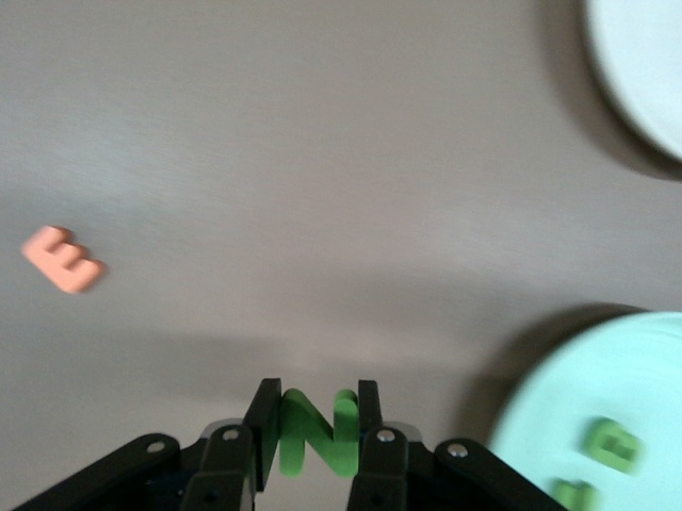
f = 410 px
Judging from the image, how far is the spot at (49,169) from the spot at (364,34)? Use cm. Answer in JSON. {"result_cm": 17.5}
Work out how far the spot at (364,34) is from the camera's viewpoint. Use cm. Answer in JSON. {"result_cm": 21.8}
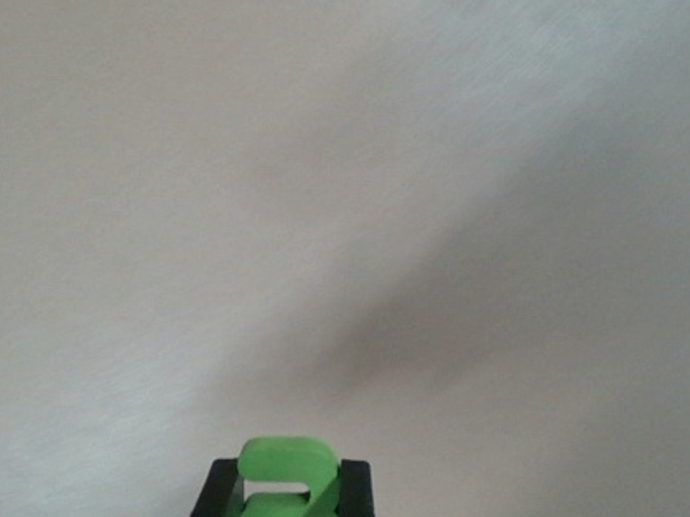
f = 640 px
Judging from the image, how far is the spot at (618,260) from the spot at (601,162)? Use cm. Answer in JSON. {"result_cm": 3.6}
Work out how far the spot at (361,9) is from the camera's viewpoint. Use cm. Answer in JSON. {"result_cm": 23.2}
